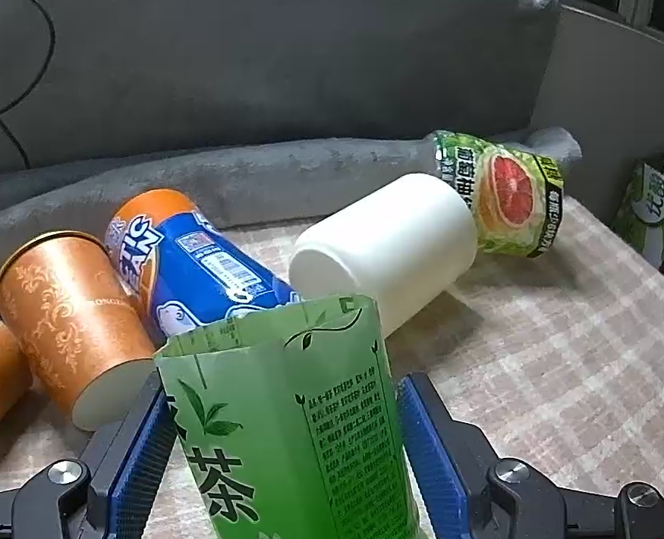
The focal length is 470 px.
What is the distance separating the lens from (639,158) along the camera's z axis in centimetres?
59.7

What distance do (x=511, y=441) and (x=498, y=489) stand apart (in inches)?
6.30

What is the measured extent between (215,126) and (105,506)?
0.302m

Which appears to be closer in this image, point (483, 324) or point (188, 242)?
point (188, 242)

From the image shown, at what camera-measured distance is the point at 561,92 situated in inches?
17.71

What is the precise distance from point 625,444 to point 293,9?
0.352 metres

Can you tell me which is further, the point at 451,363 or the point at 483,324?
the point at 483,324

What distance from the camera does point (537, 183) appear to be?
29.1cm

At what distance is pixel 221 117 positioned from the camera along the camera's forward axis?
32.6cm

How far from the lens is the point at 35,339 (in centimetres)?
17.4

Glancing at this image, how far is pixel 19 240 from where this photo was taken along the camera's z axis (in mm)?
261

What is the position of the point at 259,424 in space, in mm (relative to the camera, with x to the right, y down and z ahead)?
(-14, 31, 88)

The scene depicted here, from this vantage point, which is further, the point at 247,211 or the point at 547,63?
the point at 547,63

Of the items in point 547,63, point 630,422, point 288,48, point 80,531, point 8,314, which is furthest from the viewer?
point 547,63

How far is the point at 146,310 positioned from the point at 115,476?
0.153 m

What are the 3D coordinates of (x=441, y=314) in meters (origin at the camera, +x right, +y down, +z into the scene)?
(0.069, 0.028, 0.286)

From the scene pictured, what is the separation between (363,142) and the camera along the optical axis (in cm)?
35.2

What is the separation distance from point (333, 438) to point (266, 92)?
293mm

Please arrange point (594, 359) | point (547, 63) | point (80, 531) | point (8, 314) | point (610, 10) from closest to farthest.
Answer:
point (80, 531) < point (8, 314) < point (594, 359) < point (547, 63) < point (610, 10)

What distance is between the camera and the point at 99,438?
8.5 centimetres

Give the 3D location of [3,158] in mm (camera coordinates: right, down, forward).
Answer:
(-231, -79, 264)

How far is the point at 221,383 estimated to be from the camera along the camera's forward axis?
89mm

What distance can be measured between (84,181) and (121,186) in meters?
0.028
